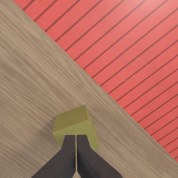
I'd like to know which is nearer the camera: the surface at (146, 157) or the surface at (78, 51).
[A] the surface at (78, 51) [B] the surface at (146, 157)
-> [A]
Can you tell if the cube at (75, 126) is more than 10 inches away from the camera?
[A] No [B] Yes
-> [A]
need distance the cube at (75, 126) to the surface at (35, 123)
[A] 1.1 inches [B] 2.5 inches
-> [B]
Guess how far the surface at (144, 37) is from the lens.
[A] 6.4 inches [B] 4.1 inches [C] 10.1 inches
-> [A]
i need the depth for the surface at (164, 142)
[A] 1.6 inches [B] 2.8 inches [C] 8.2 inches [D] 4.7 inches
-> [C]
